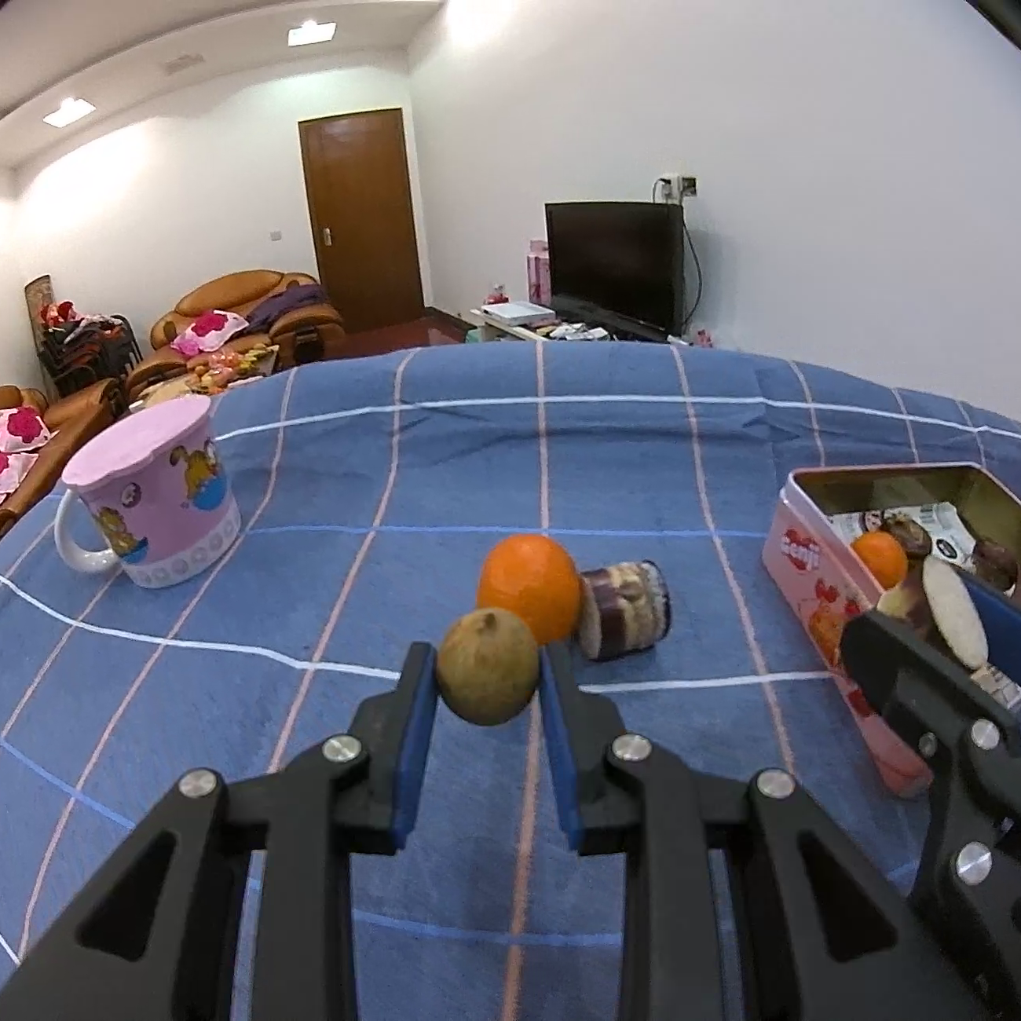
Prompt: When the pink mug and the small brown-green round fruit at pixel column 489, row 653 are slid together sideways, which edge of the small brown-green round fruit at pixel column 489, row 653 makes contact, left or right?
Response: left

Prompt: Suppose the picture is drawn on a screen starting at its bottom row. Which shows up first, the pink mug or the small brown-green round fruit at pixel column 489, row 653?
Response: the small brown-green round fruit

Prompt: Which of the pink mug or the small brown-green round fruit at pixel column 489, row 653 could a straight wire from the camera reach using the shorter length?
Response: the small brown-green round fruit

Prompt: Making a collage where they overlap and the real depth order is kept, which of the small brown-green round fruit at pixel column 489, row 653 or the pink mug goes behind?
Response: the pink mug

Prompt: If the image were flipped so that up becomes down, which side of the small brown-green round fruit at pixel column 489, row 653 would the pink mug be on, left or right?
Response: left

